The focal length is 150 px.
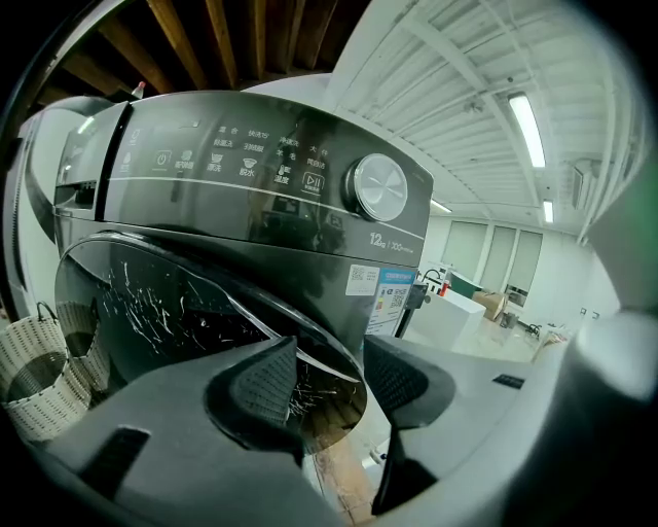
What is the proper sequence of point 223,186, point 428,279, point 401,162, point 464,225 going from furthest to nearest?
point 464,225, point 428,279, point 401,162, point 223,186

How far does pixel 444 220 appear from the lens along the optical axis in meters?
5.34

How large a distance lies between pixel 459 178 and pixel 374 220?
4814 millimetres

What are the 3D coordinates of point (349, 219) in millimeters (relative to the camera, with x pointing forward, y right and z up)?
(149, 18, 39)

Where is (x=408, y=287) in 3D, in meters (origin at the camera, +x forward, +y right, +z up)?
(0.209, 0.112, -0.040)

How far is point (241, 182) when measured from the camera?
0.355 ft

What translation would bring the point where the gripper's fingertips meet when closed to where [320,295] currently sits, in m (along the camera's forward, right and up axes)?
(0.046, -0.019, 0.017)

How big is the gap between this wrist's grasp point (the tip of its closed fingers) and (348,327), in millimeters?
76

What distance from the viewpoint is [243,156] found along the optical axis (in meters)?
0.10

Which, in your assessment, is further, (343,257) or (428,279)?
(428,279)

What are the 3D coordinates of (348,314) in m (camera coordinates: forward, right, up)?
(0.174, 0.020, -0.063)

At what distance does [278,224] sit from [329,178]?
6.2 cm

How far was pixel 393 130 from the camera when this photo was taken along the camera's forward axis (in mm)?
2301

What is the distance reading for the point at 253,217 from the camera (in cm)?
11.8

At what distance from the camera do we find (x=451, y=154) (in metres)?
2.38

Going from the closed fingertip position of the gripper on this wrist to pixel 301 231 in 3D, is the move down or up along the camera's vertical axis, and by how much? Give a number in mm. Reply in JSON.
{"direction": "up", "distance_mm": 79}

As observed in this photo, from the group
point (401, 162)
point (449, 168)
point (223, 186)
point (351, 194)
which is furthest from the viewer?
point (449, 168)

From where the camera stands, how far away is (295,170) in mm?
121

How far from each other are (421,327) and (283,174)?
2486 mm

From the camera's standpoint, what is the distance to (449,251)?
204.76 inches

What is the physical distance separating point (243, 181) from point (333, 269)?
0.11m

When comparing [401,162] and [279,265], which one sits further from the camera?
[401,162]

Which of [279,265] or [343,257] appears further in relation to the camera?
[343,257]

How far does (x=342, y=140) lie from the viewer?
0.13 meters

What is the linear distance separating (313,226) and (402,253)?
120 mm

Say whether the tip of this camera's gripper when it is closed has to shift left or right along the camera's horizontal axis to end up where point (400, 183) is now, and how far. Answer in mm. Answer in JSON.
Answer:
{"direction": "right", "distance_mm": 65}
